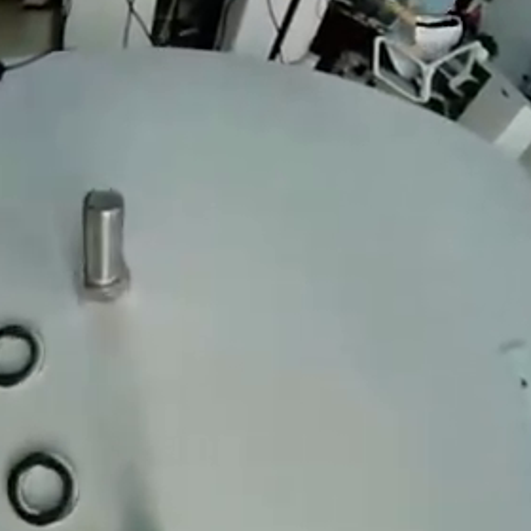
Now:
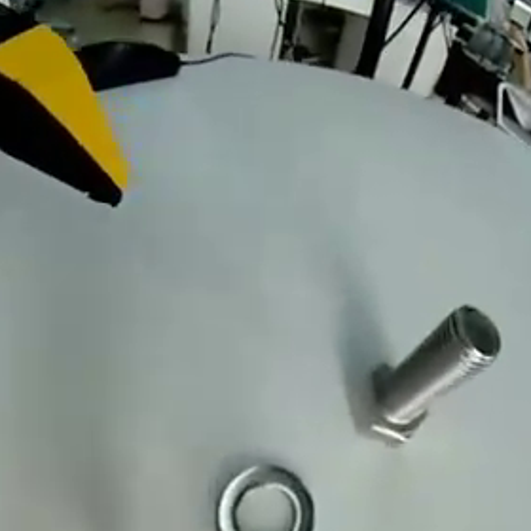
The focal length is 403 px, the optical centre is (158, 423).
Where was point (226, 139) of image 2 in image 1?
[22, 127]
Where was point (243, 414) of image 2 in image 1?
[0, 304]
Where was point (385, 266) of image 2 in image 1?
[126, 194]
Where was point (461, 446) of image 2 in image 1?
[181, 304]
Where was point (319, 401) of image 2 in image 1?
[53, 288]
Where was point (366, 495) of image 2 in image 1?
[88, 343]
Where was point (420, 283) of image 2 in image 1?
[156, 200]
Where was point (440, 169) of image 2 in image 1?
[217, 113]
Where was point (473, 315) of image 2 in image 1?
[106, 197]
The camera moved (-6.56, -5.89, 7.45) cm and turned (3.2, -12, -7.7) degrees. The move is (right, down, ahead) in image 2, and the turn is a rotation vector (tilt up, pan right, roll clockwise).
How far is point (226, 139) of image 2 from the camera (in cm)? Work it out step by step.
Match in image 1: (22, 127)
Lens distortion: too large to triangulate
Estimated depth ~ 20.4 cm
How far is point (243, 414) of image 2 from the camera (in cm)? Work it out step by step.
Match in image 1: (0, 304)
Lens distortion: too large to triangulate
Estimated depth ~ 14.7 cm
